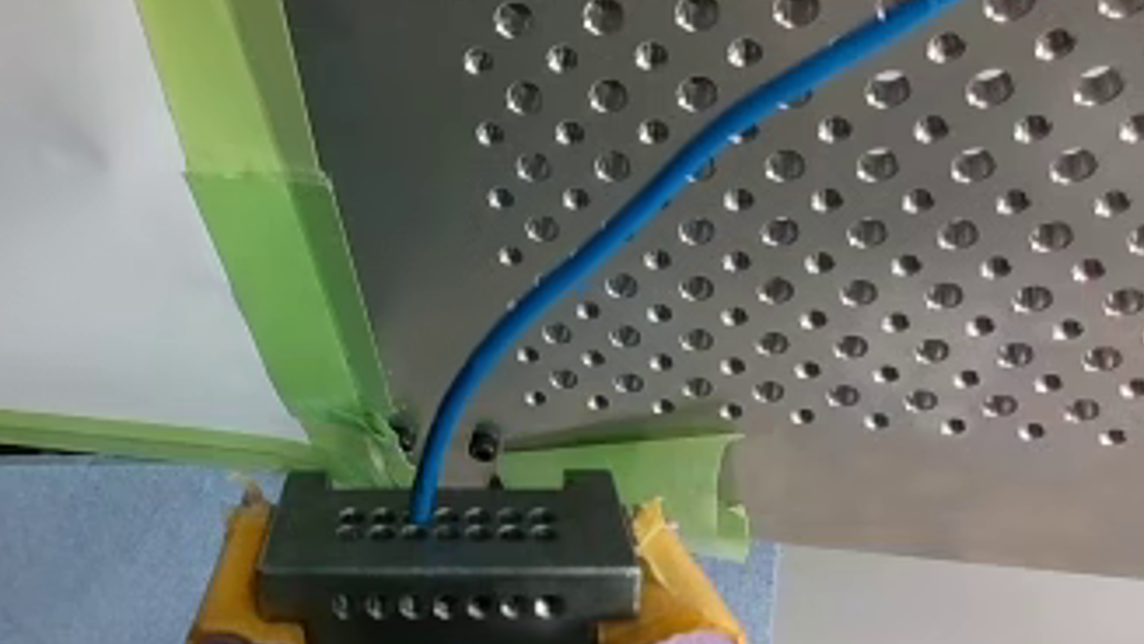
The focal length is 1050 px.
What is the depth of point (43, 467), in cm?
46.0
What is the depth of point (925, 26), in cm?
22.0
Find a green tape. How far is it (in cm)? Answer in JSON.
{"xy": [666, 467], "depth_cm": 34.7}
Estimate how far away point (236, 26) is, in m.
0.262
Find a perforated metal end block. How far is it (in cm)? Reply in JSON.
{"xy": [498, 582], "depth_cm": 11.0}
